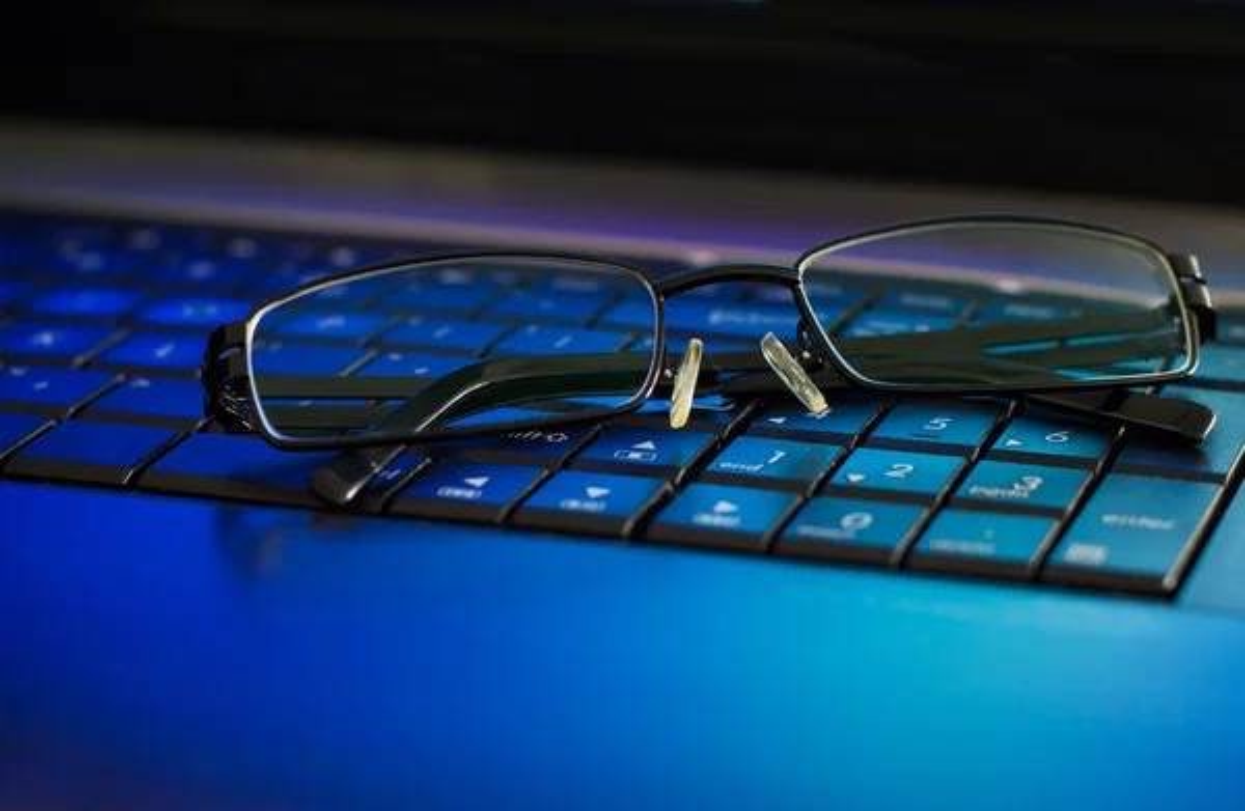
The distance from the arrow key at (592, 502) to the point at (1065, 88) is 138 millimeters.
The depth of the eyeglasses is 343 millimeters.
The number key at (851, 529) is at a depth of 303 millimeters.
